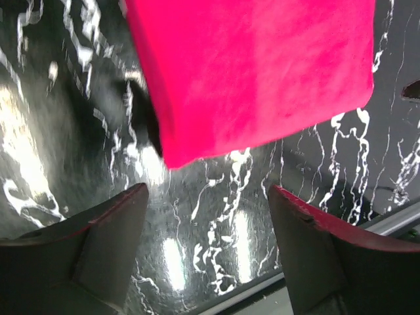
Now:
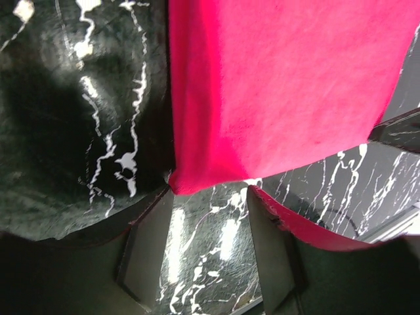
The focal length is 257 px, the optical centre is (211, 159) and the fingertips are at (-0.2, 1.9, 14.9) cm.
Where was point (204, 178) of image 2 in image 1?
[183, 156]
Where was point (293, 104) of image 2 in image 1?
[252, 88]
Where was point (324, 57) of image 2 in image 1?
[273, 46]
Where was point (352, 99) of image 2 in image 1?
[315, 73]
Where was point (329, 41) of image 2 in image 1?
[273, 32]
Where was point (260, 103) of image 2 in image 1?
[219, 93]
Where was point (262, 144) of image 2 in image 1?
[228, 124]
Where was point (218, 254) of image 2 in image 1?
[227, 221]
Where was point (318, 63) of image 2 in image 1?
[268, 52]
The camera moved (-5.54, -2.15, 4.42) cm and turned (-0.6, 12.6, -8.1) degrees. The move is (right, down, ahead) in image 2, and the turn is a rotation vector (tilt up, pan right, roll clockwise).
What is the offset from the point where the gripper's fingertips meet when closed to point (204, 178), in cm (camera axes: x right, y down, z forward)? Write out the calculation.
Same point in image 1: (183, 156)
Lens distortion: small
With the camera's turn undone = (183, 156) rotated by (0.6, -12.6, 8.1) degrees = (125, 145)
Parallax in x = 125 - 204 = -79 px
Pixels from centre = 125 - 211 = -86 px
Depth = (focal length * move right - pixels from centre * move ahead) / parallax = (257 * (-5.54) - (-86) * 4.42) / (-79) = (-1423.78 - (-380.12)) / (-79) = -1043.66 / (-79) = 13.2 cm
Right of the camera = (x - centre x) * depth / focal length = (204 - 211) * 13.2 / 257 = -0.4 cm
Down from the camera = (y - centre y) * depth / focal length = (178 - 159) * 13.2 / 257 = 1.0 cm
Offset = (right, down, depth) - fingertips = (-0.4, 1.0, 13.2) - (-0.2, 1.9, 14.9) = (-0.2, -0.9, -1.7) cm
Between the fingers? no
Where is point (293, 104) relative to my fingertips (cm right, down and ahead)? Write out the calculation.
Same point in image 1: (252, 88)
Lens distortion: small
With the camera's turn undone = (252, 88) rotated by (0.6, -12.6, 8.1) degrees = (205, 89)
Parallax in x = 205 - 293 = -88 px
Pixels from centre = 205 - 211 = -6 px
Depth = (focal length * move right - pixels from centre * move ahead) / parallax = (257 * (-5.54) - (-6) * 4.42) / (-88) = (-1423.78 - (-26.52)) / (-88) = -1397.26 / (-88) = 15.9 cm
Right of the camera = (x - centre x) * depth / focal length = (293 - 211) * 15.9 / 257 = 5.1 cm
Down from the camera = (y - centre y) * depth / focal length = (104 - 159) * 15.9 / 257 = -3.4 cm
Offset = (right, down, depth) - fingertips = (5.1, -3.4, 15.9) - (-0.2, 1.9, 14.9) = (5.3, -5.3, 1.0) cm
Between the fingers? no
